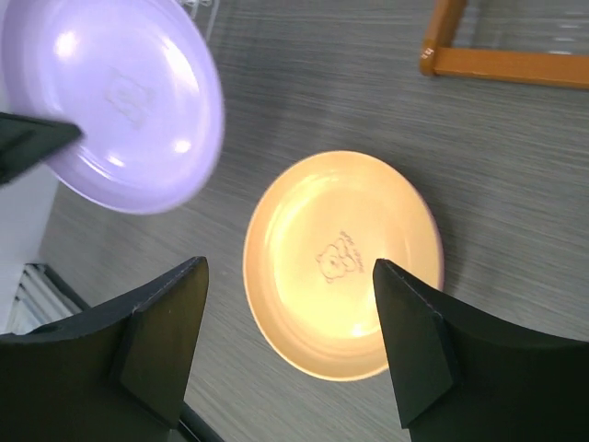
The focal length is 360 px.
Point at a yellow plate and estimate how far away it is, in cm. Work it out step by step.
Location: (340, 211)
Edge pixels: (277, 351), (399, 173)
Apparent span = sqrt((399 - 277)^2 + (351 - 173)^2) = 216 px
Real span: about 19.9 cm
Depth = focal length * real span / apparent span = 360 * 19.9 / 216 = 33.2 cm
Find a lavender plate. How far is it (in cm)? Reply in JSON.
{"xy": [123, 69], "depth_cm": 29.8}
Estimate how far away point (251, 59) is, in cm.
45.2
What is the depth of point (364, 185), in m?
0.323
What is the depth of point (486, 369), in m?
0.062
